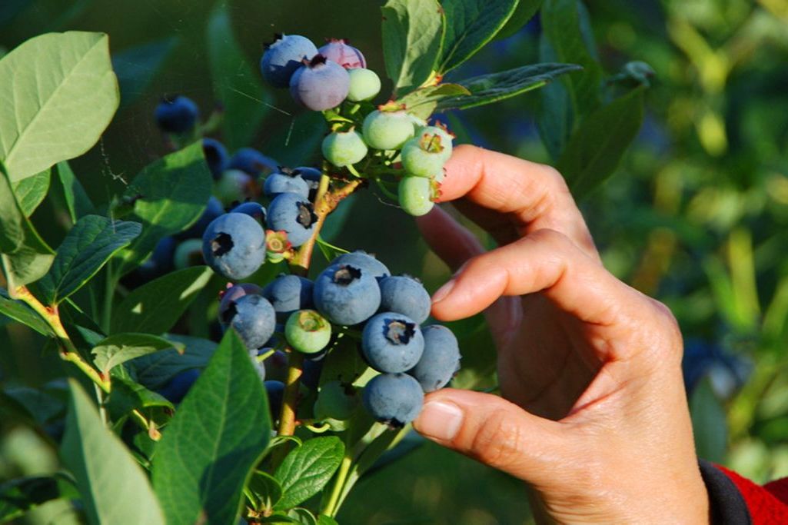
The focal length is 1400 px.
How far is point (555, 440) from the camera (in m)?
0.406
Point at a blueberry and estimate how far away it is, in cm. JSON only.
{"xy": [234, 245], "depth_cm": 34.1}
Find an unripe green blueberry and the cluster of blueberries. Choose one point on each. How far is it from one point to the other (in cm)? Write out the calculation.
Unripe green blueberry: at (387, 129), depth ~ 33.9 cm
Cluster of blueberries: at (338, 310), depth ~ 33.6 cm
Gap in the image plane ~ 4.5 cm
Depth gap = 33.9 - 33.6 = 0.3 cm
Straight-line distance = sqrt(gap in the image plane**2 + depth gap**2) = sqrt(4.5**2 + 0.3**2) = 4.5 cm
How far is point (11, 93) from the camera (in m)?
0.321
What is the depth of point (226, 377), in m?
0.295
